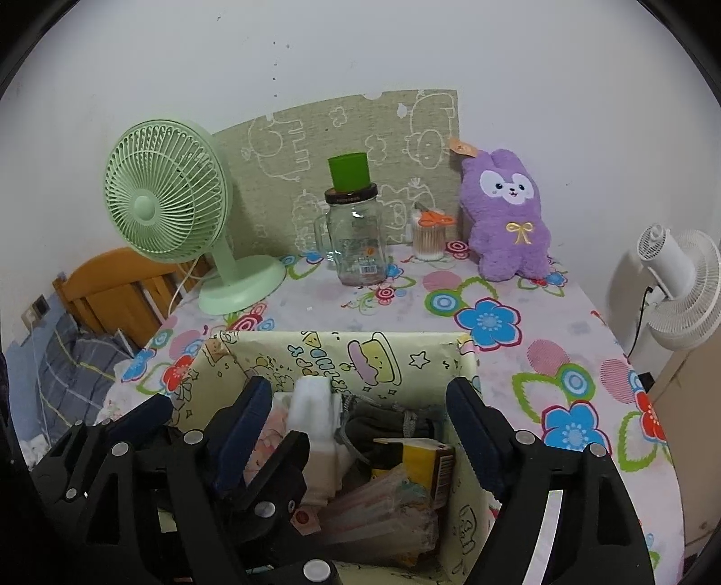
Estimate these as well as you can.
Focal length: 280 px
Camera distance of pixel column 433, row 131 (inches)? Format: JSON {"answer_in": 15.1}
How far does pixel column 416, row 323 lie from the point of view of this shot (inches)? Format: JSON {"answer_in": 12.9}
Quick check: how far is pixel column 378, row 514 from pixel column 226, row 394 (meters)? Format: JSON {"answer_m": 0.154}
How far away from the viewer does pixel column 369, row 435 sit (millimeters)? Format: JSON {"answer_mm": 171}
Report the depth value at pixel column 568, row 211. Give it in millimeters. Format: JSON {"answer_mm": 420}
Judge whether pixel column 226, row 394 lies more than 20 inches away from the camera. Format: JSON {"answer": false}
